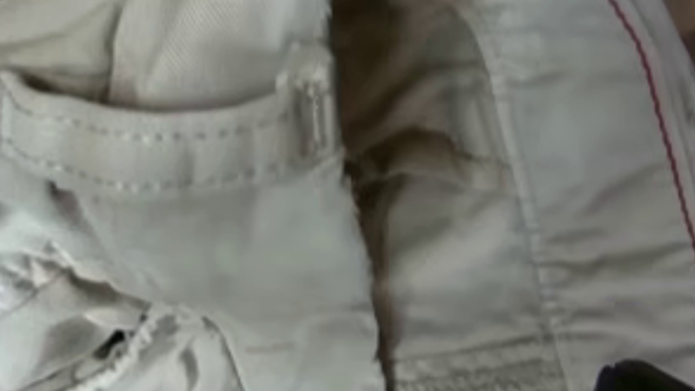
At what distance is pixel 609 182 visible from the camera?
175mm

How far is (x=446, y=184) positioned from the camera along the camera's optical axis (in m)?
0.186

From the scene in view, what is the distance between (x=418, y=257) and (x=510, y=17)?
0.059m

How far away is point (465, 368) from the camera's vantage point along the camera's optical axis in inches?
7.52

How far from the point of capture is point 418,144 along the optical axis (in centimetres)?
18.5

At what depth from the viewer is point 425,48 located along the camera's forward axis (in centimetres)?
18.0

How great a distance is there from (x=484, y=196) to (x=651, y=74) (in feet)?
0.143

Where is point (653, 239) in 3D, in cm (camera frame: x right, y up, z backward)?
(6.5, -0.9, -17.7)

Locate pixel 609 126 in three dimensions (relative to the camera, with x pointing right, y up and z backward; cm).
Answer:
(5.5, 1.5, -17.2)

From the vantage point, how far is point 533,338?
0.615ft

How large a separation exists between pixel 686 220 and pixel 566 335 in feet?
0.119

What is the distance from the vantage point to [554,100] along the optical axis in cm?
17.3

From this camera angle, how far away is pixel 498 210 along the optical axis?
0.182m

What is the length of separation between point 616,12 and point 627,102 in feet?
0.063

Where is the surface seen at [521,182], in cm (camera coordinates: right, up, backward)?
(3.8, 0.3, -17.9)

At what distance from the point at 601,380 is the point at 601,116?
84 millimetres

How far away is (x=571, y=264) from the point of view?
0.181m
